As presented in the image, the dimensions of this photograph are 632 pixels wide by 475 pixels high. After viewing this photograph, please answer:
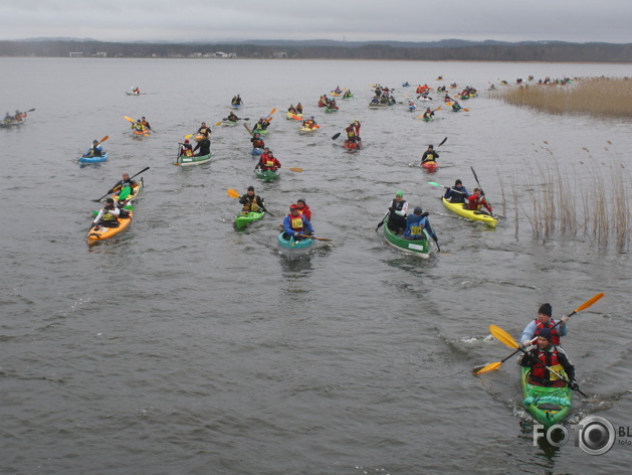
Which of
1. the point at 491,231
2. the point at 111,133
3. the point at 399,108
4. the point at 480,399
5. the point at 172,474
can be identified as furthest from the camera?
the point at 399,108

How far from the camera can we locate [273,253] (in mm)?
20380

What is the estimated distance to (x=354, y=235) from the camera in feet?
74.0

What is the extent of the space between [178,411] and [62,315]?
18.1ft

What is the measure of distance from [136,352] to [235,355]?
7.34 feet

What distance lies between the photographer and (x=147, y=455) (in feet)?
34.6

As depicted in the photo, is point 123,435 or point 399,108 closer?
point 123,435

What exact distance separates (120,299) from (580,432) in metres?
11.6

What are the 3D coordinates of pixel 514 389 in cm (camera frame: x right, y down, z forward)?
(401, 307, 1246)

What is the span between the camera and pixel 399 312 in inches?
638

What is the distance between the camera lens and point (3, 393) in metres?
12.2

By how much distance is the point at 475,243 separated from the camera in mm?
21451

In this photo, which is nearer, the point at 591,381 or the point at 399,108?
the point at 591,381

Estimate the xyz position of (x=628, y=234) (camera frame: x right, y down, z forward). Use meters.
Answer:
(10.55, -0.09, 20.86)

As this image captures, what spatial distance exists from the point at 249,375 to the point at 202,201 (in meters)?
15.2

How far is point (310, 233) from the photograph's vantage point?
65.5ft

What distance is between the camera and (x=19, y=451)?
1056cm

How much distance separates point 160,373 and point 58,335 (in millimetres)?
3184

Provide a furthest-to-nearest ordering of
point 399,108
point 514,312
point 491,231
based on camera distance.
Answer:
point 399,108, point 491,231, point 514,312

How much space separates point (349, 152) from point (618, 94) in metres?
25.1

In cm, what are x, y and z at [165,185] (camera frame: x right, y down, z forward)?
(-725, -249, 2980)

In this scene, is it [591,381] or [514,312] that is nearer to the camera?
[591,381]

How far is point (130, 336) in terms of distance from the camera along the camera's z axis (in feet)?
48.1
